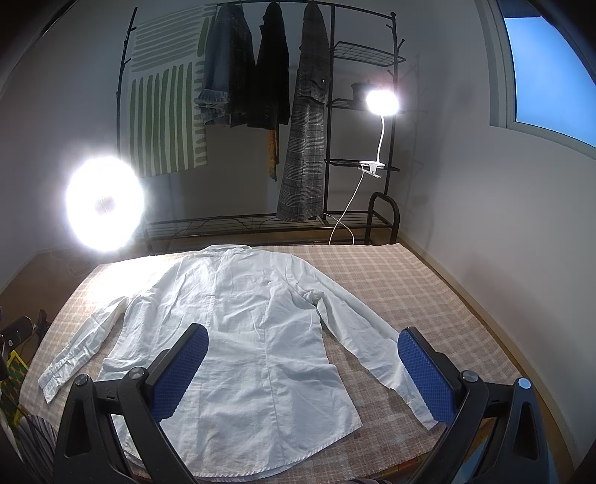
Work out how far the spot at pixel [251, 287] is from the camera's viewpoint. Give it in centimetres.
55 cm.
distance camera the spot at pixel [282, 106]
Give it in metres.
0.75 m.
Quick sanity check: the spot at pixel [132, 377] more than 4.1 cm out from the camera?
Yes.
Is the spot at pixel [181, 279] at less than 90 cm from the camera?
Yes.
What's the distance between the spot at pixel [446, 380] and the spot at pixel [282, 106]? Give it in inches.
37 in.
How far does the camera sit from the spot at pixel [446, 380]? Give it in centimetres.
6 cm.
